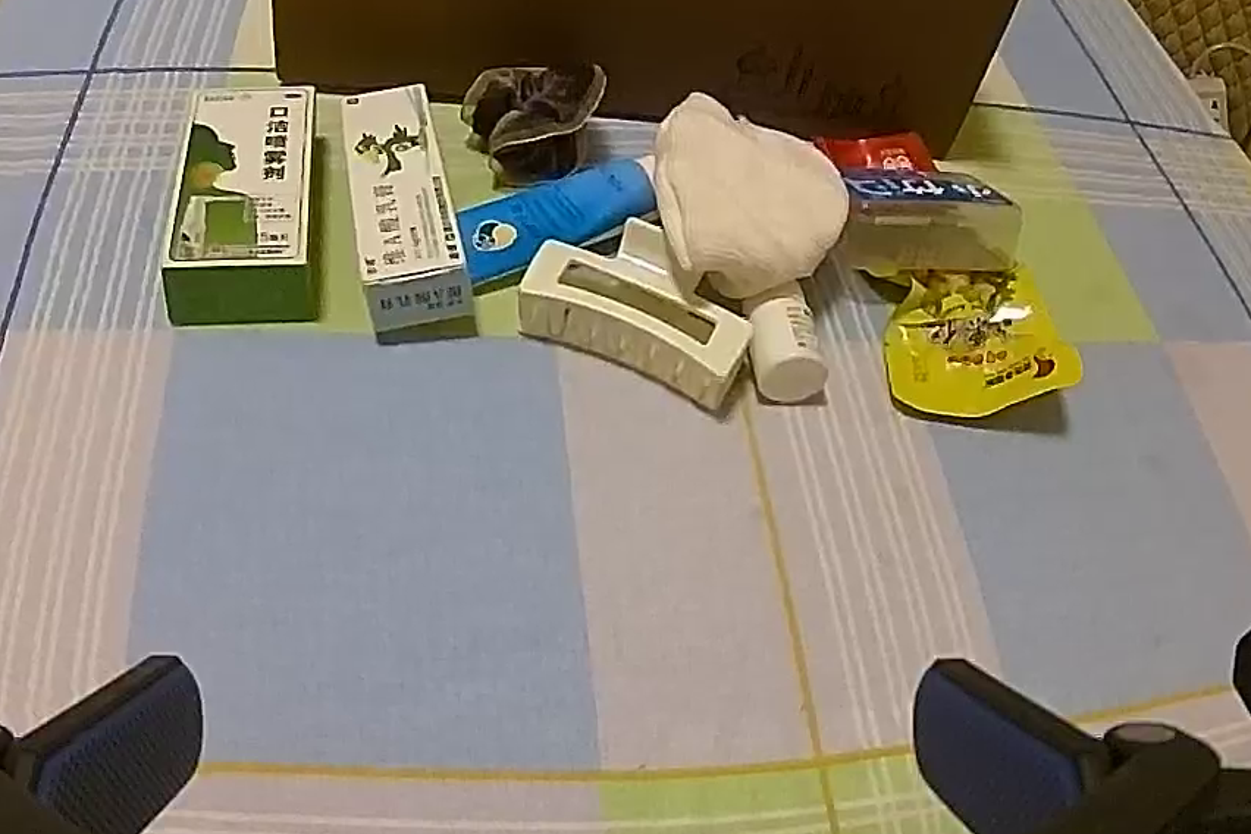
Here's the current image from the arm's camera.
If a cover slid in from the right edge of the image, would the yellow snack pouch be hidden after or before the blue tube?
Before
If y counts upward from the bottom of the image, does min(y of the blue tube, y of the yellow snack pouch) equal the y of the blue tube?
No
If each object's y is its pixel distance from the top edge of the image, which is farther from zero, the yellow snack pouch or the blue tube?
The yellow snack pouch
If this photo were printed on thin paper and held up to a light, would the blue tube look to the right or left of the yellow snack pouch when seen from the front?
Left
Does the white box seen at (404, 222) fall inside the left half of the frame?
Yes
